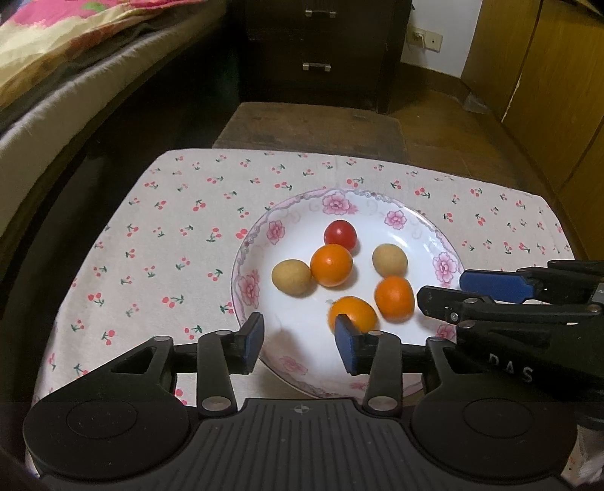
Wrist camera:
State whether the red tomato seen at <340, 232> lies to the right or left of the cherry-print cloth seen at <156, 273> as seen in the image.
Right.
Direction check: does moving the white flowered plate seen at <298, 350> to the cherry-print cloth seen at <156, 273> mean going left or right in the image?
Left.
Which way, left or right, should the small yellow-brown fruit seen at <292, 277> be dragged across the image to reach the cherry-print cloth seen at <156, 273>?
Left.
